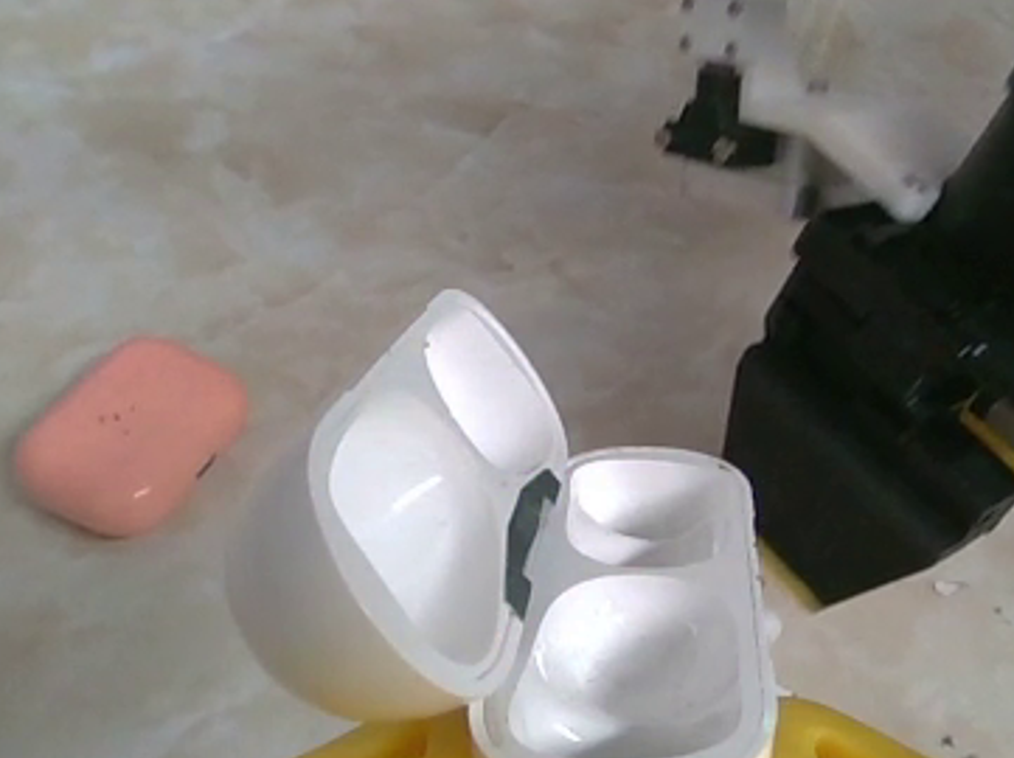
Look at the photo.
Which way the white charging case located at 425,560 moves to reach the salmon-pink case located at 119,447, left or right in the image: left.
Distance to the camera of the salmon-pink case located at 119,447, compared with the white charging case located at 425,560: farther.
